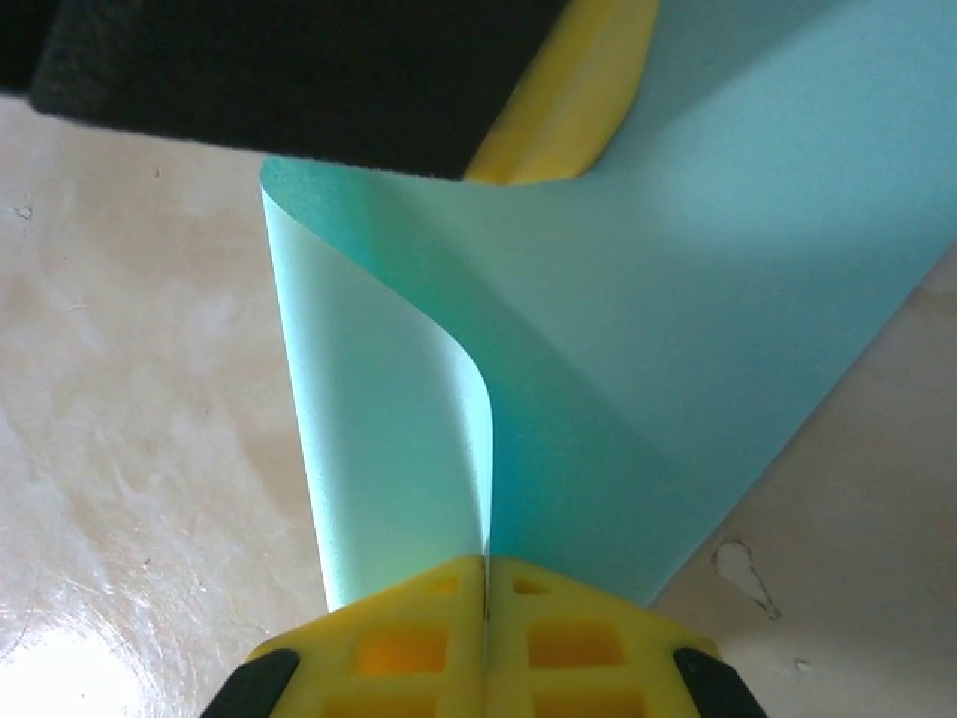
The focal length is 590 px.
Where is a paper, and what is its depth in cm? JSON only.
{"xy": [660, 310], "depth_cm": 8.8}
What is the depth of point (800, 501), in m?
0.082
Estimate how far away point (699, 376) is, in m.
0.086
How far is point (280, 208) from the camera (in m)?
0.113
